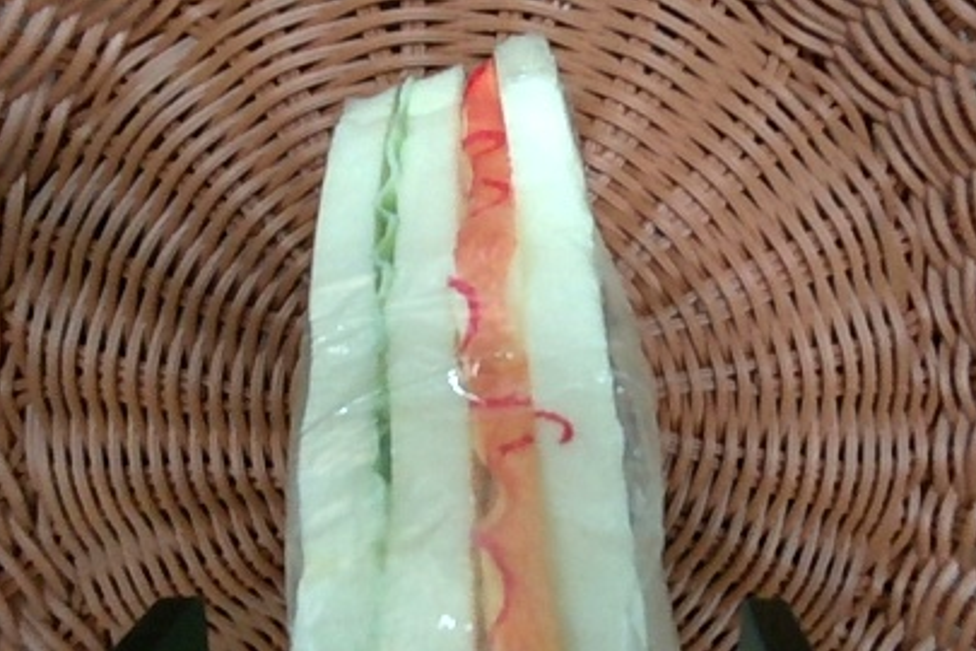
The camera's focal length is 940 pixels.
The weave at <929, 213> sits 0.207m from the camera.
The left/right displacement of the weave at <929, 213> relative to the tool tip is 0.096m right.
The depth of the wedge at <480, 497> is 0.127m.
